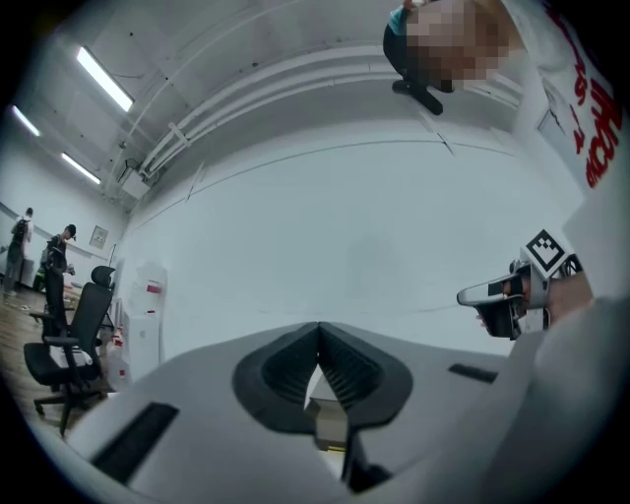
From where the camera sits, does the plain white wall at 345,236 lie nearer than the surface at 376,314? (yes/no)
no
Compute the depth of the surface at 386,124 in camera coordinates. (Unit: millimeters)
949mm
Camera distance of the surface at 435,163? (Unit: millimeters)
693mm
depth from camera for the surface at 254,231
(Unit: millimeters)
827mm
